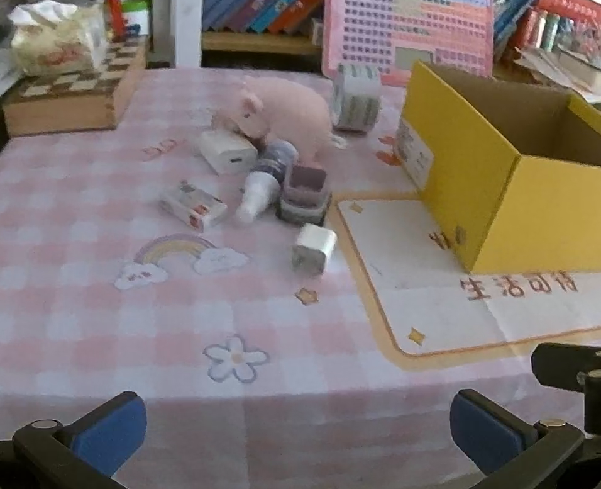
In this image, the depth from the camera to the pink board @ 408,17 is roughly 72.4 cm.
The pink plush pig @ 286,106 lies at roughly 45.3 cm from the camera.
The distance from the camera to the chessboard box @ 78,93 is 49.1 cm.
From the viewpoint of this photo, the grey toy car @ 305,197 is 39.0 cm away.
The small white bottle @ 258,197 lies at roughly 39.5 cm from the camera.
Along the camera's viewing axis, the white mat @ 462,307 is 35.3 cm out.
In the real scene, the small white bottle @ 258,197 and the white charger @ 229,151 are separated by 8.2 cm, point to point.
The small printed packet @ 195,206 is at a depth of 38.9 cm.
